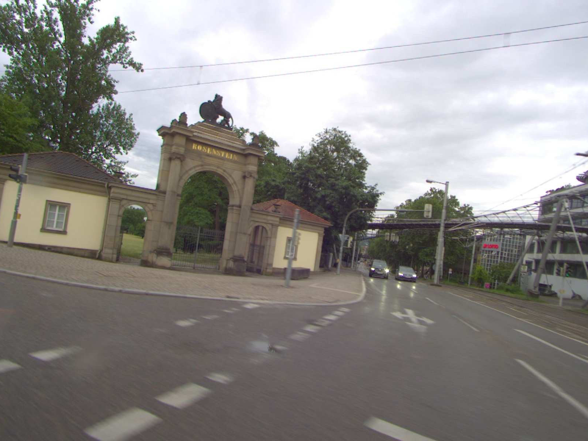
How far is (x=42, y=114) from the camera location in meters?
32.3

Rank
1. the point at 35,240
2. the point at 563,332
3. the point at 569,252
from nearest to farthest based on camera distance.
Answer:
the point at 563,332, the point at 35,240, the point at 569,252

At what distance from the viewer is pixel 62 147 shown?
33.7m

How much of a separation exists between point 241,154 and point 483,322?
1885cm

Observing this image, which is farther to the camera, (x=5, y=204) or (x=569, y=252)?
(x=569, y=252)

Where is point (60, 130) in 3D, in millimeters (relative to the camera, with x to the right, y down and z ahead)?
(-20986, -7809, 33246)

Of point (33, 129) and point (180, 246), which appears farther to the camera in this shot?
point (180, 246)

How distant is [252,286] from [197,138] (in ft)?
51.9

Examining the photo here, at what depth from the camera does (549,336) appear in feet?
29.8

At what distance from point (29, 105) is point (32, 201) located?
15.3 metres

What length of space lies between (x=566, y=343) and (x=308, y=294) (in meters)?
6.37

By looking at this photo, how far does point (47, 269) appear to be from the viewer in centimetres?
829

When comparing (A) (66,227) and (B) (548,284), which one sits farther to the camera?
(B) (548,284)

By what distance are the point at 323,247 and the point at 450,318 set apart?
26.3m

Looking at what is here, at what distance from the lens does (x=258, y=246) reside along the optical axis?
2788cm

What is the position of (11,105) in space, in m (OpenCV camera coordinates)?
(-22.75, -8.90, 29.81)

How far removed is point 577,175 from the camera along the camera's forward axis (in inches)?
2004

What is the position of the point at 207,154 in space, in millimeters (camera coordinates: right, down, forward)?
(-5669, -4146, 24138)

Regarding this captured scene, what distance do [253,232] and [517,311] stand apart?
19.7 metres

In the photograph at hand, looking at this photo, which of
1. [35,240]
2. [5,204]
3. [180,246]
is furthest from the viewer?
[180,246]

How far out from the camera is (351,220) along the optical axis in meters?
34.1

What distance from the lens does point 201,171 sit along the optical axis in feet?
78.4

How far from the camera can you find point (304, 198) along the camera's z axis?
120 ft
